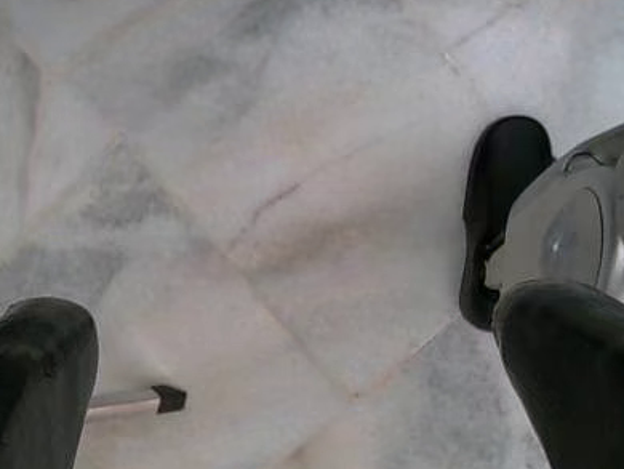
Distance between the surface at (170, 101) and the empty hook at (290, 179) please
not in this picture
Are the camera and the surface at (488, 237) less than 10in apart?
no
Where in the image can you see the marble floor?
(272, 92)
How far does the surface at (456, 456) lie from the point of view of this shot?
25.8in
